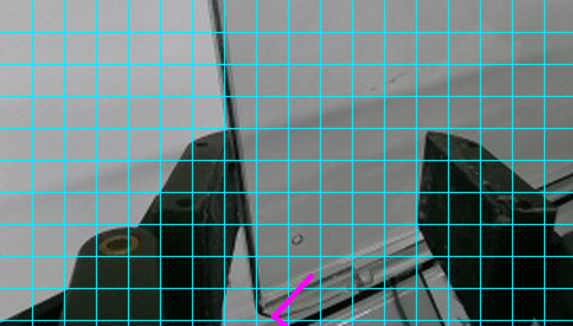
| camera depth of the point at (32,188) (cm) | 15.8 |
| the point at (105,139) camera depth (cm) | 16.9 |
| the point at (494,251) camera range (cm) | 7.7 |
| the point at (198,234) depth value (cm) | 7.4 |
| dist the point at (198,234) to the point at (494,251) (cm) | 4.9 |
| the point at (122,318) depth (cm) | 5.7 |
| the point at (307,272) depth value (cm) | 13.7 |
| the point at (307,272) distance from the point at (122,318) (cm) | 8.5 |
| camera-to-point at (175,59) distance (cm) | 18.5 |
